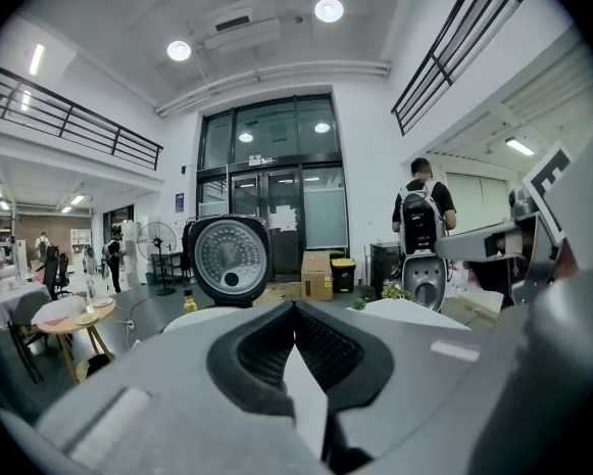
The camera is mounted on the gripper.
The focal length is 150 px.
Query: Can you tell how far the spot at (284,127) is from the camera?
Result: 3.13 m
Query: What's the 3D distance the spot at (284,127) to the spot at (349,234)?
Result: 2.89 m
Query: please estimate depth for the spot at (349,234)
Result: 3.04 m
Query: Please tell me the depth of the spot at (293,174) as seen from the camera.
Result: 3.14 m
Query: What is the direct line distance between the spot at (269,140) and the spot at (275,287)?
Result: 3.28 m
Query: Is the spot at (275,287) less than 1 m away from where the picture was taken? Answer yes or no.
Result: no
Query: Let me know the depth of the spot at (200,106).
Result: 2.88 m
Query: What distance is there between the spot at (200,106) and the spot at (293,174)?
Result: 3.29 m
